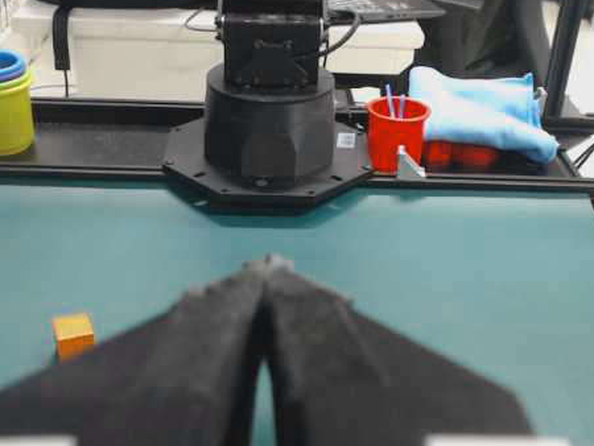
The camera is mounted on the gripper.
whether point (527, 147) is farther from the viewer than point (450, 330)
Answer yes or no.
yes
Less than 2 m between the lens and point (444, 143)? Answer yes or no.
yes
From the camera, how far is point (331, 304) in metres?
0.094 m
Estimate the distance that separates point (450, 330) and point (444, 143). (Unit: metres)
0.314 m
